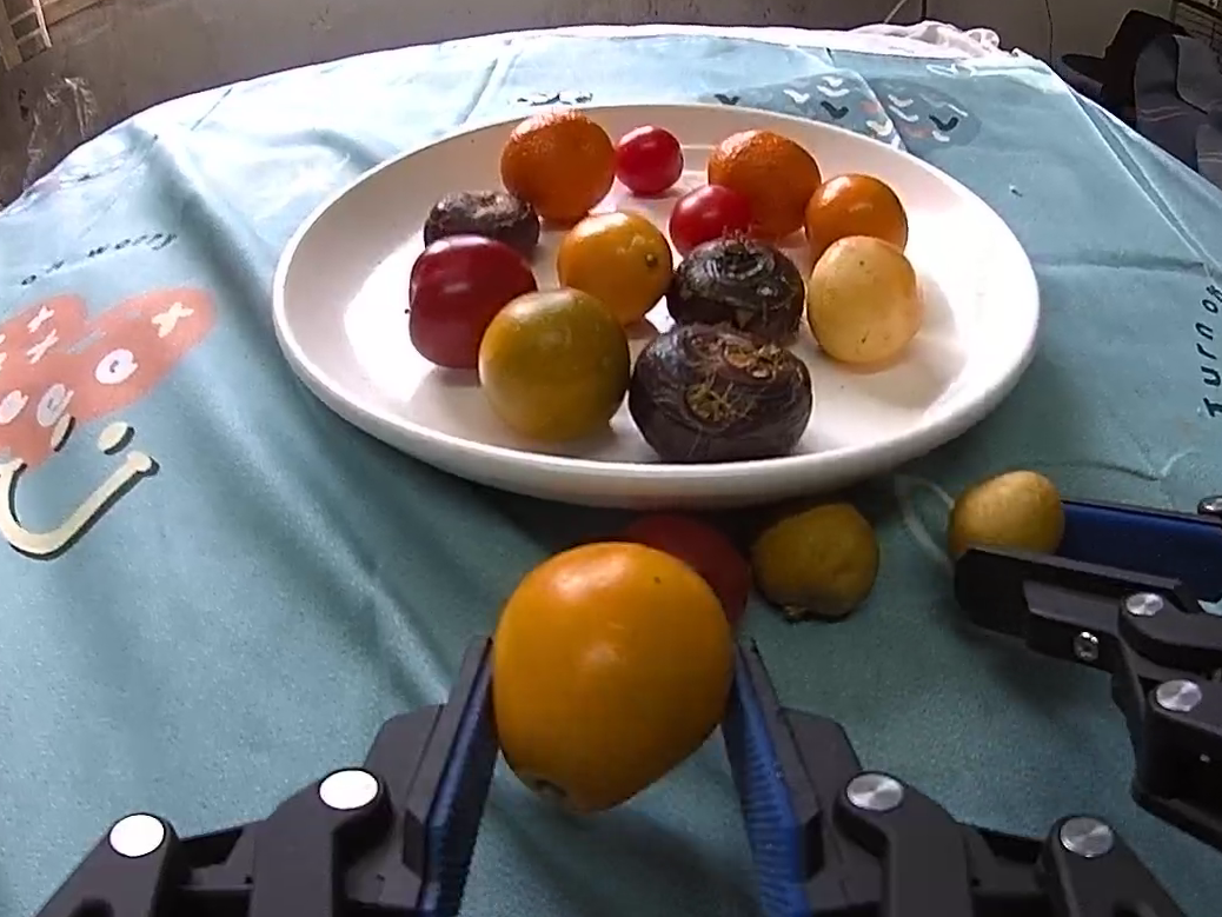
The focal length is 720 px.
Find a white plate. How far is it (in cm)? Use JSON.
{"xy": [344, 267], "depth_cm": 24.1}
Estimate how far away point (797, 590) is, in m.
0.15
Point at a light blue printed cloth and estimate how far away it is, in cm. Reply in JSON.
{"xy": [298, 618], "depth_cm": 15.9}
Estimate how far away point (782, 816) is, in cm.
7.7
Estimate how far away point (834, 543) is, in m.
0.15
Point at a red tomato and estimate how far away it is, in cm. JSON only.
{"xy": [467, 278], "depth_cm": 19.4}
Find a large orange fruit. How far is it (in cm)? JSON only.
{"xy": [611, 650], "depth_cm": 9.7}
